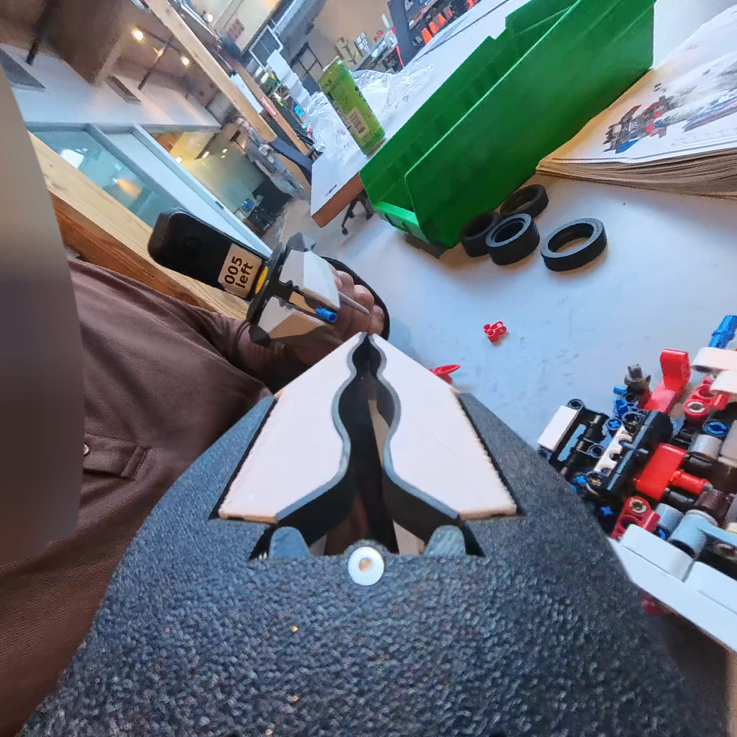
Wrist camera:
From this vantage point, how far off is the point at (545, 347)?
219 millimeters

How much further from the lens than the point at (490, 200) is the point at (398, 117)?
324 millimeters

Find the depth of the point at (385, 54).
4368 millimeters

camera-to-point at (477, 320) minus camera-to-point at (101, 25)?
-3219 millimeters

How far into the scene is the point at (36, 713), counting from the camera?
127 millimeters

